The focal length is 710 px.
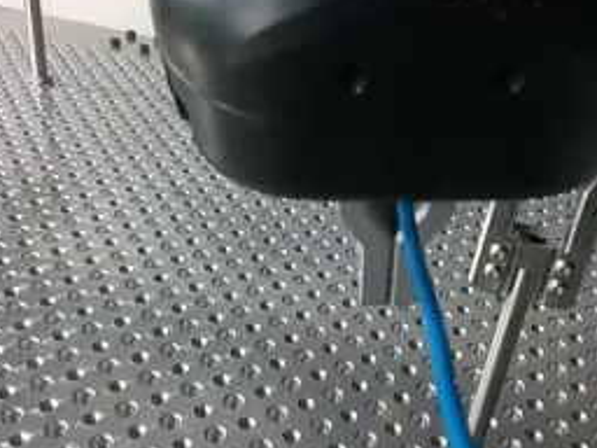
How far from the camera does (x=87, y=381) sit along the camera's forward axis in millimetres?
313

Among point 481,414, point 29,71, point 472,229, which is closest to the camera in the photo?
point 481,414

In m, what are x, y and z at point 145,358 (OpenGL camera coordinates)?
(-0.071, -0.063, -0.332)

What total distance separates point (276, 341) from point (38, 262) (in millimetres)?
138

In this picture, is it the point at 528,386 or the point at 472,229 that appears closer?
the point at 528,386

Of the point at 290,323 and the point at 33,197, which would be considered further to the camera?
the point at 33,197

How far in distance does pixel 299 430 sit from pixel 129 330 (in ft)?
0.332

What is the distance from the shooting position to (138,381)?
31.6 centimetres

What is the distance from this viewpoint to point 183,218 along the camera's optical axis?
437 mm

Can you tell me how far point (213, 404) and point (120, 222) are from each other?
0.522 ft

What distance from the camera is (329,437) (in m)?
0.297

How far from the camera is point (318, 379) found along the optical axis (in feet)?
1.090

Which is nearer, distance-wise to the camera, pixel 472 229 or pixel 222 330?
pixel 222 330

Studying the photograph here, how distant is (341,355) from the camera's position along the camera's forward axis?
13.43 inches

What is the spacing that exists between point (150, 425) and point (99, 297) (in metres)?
0.093

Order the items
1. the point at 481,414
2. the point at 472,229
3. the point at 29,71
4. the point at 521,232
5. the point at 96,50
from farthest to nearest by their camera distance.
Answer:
the point at 96,50, the point at 29,71, the point at 472,229, the point at 481,414, the point at 521,232

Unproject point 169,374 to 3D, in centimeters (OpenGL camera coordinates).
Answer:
(-5.8, -6.8, -32.2)

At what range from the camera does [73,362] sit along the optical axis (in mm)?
322

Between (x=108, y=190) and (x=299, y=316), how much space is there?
0.166 meters

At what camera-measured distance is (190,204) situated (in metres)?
0.456

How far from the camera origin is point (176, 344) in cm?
33.9

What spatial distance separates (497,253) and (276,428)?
0.138 metres

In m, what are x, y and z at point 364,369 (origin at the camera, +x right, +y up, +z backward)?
(0.032, -0.070, -0.334)
